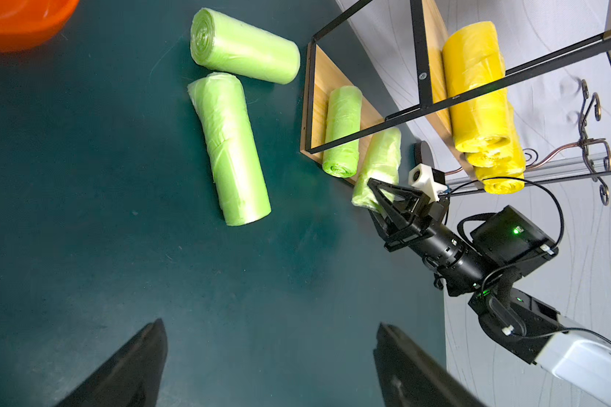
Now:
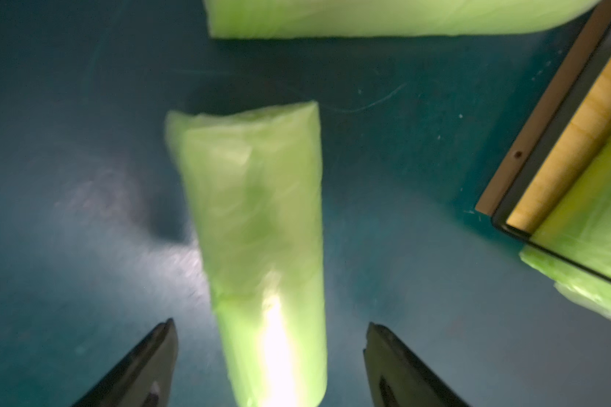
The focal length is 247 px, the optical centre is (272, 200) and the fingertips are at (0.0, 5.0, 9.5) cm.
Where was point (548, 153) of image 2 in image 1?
[311, 126]
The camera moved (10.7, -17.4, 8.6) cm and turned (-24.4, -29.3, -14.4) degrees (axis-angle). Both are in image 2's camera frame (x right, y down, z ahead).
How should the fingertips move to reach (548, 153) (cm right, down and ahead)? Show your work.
Same point in image 1: (311, 126)
Lens distortion: small
Without the rotation = (311, 126) rotated by (24.4, 29.3, 14.4) degrees = (563, -28)
Parallax in y = -28 - 153 = -181 px
Pixels from centre = -28 - 200 = -228 px
Depth = (focal length · move down - pixels from centre · move ahead) / parallax = (247 · (-17.4) - (-228) · 8.6) / (-181) = (-4297.8 - (-1960.8)) / (-181) = -2337 / (-181) = 12.9 cm
Right of the camera ≈ 14.5 cm
Down from the camera ≈ -2.3 cm
From the fingertips = (right, down, depth) - fingertips = (14.5, -2.3, 12.9) - (0.0, 5.0, 9.5) = (14.5, -7.3, 3.4) cm
Between the fingers? no
